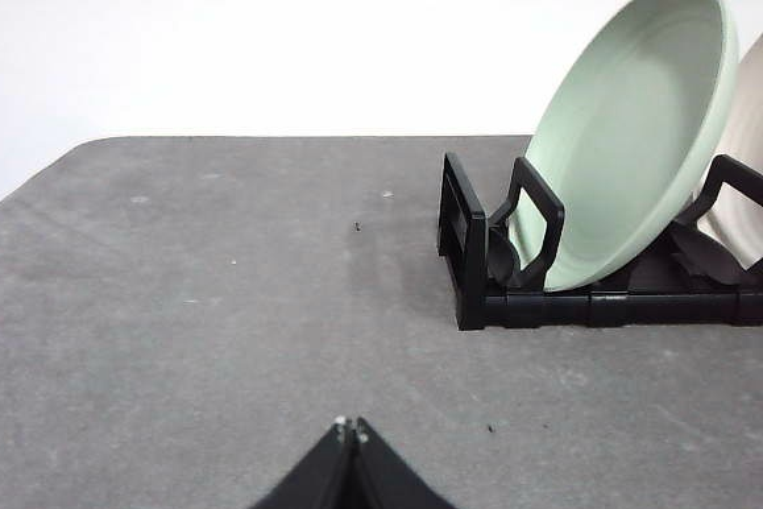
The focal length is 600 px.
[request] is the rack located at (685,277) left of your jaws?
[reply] No
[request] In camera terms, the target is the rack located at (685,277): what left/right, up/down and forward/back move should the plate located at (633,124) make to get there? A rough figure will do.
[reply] 0.05 meters to the right, then 0.10 meters down, then 0.03 meters forward
